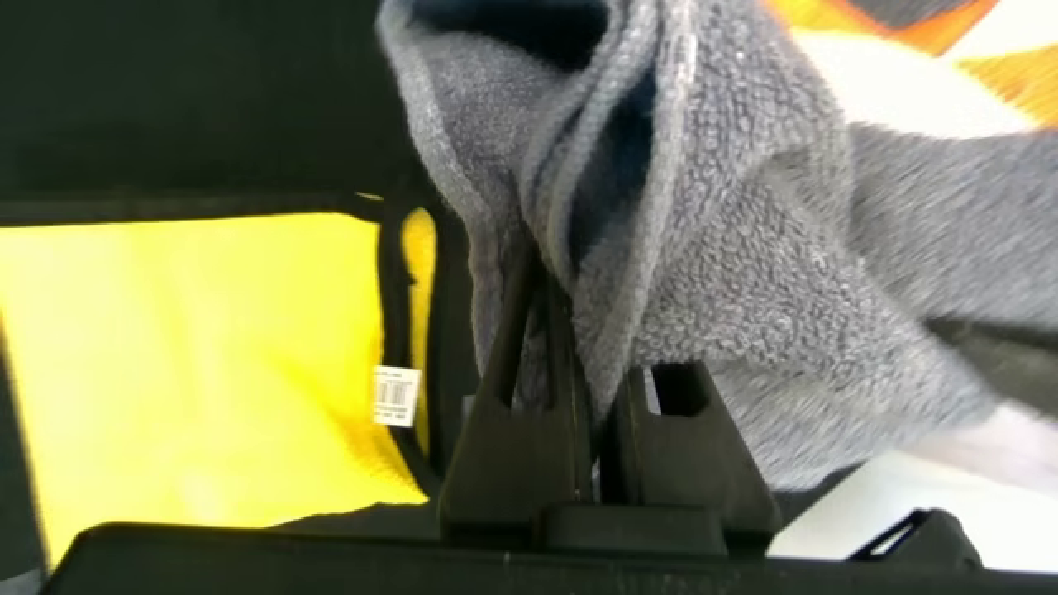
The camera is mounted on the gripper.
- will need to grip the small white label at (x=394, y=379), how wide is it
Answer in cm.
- 1.7 cm
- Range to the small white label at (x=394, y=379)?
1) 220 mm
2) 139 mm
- 1
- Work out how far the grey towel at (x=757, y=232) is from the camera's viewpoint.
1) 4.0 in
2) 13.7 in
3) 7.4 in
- 1
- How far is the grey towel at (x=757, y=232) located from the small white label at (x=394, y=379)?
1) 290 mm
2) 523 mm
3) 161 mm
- 3
